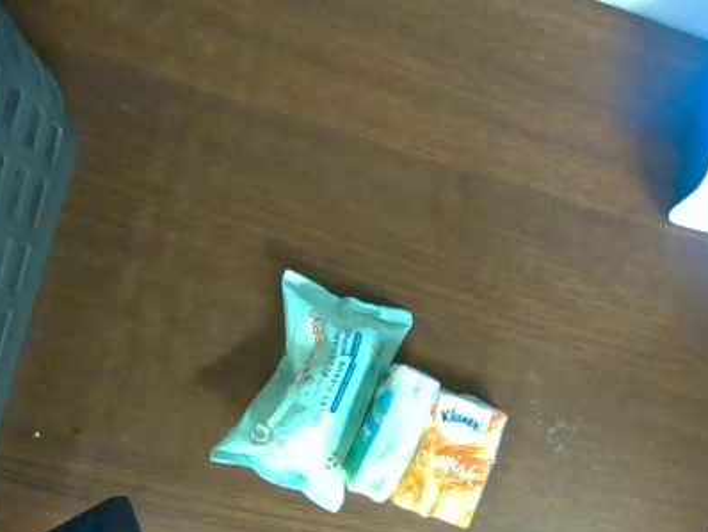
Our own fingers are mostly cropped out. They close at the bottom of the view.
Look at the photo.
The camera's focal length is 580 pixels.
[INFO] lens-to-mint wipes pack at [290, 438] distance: 0.32 meters
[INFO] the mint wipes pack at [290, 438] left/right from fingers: left 0.08 meters
